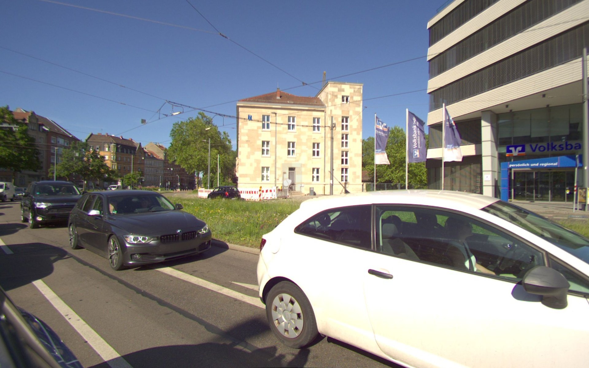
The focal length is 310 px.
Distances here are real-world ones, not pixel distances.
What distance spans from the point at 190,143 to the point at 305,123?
3459 centimetres

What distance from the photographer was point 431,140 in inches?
1376

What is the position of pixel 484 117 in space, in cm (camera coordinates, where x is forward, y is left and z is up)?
(2842, -1806, 593)

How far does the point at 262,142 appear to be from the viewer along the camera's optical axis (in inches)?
1666

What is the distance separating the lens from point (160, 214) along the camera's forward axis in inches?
242

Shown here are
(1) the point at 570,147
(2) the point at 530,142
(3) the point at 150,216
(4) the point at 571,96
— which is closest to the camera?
(3) the point at 150,216

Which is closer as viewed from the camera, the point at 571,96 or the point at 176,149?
the point at 571,96

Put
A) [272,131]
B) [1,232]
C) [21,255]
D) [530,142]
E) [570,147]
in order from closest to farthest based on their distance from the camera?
1. [21,255]
2. [1,232]
3. [570,147]
4. [530,142]
5. [272,131]

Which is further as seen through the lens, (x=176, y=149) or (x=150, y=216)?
(x=176, y=149)

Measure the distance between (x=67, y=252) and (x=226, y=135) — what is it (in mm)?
64549

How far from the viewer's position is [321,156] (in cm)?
4362

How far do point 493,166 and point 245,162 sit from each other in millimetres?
28314

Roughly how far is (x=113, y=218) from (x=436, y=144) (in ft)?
115

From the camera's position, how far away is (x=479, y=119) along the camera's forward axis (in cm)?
3086

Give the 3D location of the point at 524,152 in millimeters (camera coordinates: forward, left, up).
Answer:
(27909, -21397, 2657)

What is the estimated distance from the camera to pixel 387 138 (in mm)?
24745

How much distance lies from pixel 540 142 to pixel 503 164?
387 centimetres

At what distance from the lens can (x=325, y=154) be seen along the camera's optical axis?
143ft

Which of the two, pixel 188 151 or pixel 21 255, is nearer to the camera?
pixel 21 255

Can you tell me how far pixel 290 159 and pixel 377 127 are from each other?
19.4 metres

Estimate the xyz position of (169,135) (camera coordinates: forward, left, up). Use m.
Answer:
(64.18, 25.26, 9.76)

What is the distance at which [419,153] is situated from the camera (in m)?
23.0

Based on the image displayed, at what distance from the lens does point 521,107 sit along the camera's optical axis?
27186mm
